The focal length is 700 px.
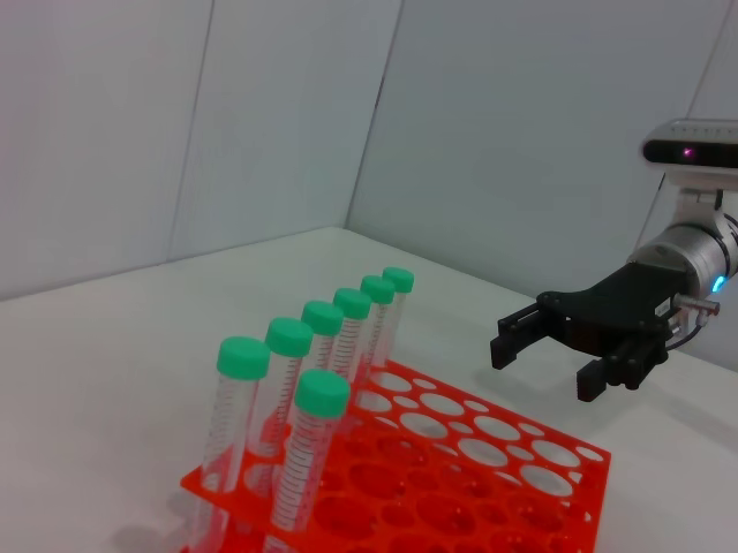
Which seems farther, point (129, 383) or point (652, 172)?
point (652, 172)

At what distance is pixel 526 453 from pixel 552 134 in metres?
0.590

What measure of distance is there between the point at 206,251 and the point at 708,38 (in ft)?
2.039

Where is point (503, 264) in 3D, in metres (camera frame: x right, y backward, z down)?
(0.195, -0.962, -0.022)

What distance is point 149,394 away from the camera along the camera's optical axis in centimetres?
45.4

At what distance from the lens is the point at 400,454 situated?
37.2cm

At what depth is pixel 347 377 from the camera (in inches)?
15.95

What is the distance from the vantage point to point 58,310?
20.97 inches

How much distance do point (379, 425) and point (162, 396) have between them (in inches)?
5.97

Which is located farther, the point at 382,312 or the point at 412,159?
the point at 412,159

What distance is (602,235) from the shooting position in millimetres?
904

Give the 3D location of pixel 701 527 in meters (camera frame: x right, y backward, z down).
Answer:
(0.231, -0.480, 0.168)

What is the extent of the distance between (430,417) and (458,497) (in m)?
0.076

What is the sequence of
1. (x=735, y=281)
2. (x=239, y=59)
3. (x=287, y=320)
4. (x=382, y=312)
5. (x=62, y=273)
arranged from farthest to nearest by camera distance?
1. (x=735, y=281)
2. (x=239, y=59)
3. (x=62, y=273)
4. (x=382, y=312)
5. (x=287, y=320)

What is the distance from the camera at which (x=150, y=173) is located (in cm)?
62.5

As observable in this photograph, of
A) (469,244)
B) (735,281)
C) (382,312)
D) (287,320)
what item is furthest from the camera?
(469,244)

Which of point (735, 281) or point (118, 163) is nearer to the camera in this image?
point (118, 163)

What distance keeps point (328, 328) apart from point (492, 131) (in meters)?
0.655

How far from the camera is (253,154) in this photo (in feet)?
2.489

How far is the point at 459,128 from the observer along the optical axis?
95.1cm

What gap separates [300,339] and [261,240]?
538mm

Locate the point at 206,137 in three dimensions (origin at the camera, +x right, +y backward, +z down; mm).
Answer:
(-148, -678, -138)

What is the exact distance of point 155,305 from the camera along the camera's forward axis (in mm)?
586
